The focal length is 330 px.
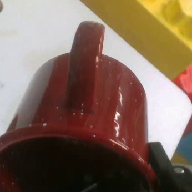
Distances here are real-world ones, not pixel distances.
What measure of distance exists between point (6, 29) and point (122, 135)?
322mm

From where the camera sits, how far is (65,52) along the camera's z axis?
451 mm

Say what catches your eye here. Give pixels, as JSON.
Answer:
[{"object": "mug", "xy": [79, 156]}]

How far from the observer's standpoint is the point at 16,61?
15.88 inches

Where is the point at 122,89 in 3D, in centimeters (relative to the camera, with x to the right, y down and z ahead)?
(1.3, -0.3, 16.8)

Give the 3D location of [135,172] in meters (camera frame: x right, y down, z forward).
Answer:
(0.016, 0.032, 0.140)

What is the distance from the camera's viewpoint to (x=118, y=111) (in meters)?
0.15

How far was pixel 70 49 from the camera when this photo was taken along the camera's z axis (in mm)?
458

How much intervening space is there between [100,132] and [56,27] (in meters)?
0.36

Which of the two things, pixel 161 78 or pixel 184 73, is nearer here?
pixel 161 78

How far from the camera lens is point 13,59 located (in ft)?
1.32

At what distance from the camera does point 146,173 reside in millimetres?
139

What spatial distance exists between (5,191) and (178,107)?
1.225 feet

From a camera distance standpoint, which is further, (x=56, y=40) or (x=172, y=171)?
(x=56, y=40)

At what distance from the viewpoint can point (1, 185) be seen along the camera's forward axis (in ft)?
0.56

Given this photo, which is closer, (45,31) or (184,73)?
(45,31)

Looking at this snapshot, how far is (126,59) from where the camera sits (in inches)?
19.82
